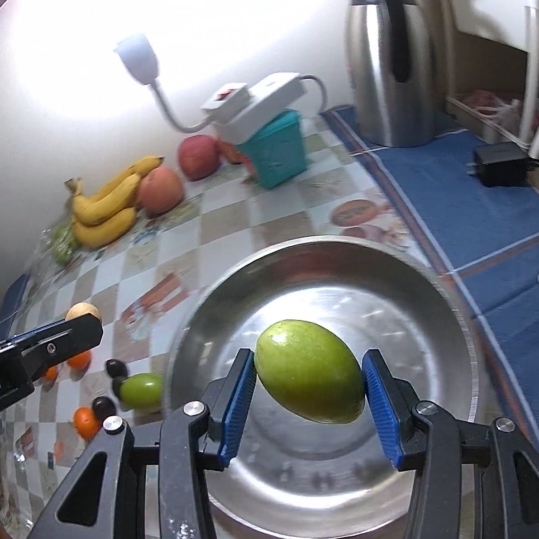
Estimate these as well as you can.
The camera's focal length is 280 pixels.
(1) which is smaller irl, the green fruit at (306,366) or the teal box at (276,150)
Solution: green fruit
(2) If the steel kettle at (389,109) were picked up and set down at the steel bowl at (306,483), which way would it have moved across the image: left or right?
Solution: left
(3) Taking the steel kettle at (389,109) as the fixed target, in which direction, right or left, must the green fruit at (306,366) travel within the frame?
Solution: right
